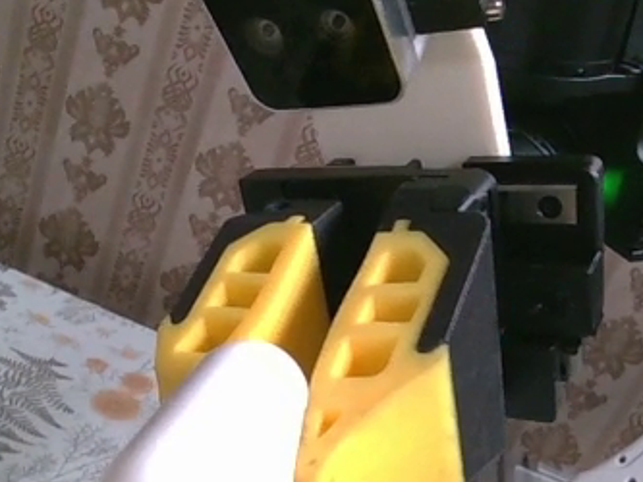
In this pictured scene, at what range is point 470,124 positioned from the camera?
0.19 meters

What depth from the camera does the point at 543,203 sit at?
0.591 feet

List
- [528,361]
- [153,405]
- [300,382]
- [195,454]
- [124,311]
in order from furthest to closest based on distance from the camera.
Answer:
[124,311] > [153,405] > [528,361] > [300,382] > [195,454]

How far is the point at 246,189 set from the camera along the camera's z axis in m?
0.20

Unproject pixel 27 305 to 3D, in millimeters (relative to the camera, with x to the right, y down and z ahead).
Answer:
(-274, 62, 724)

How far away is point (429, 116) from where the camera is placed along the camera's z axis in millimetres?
190

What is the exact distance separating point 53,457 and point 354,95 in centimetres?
46.8

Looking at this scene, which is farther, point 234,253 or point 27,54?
point 27,54

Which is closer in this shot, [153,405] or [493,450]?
[493,450]

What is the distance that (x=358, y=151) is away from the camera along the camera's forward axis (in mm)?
203

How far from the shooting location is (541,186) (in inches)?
7.05

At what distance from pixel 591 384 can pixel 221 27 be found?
66.5 centimetres

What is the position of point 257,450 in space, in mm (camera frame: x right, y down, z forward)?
(-10, 34, 120)

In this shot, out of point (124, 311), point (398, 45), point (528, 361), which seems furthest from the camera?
point (124, 311)

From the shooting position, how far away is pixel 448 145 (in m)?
0.19

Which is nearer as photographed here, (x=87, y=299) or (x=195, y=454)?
(x=195, y=454)

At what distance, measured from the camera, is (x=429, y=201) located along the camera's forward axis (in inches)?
6.72

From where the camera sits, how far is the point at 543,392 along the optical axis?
0.19 metres

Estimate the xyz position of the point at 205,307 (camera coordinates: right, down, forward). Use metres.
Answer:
(-0.026, 0.015, 0.169)

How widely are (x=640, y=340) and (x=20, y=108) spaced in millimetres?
660

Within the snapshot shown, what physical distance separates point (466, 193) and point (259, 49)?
57 mm

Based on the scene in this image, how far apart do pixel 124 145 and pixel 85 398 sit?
0.891 feet

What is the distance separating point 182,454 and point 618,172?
8.25 inches
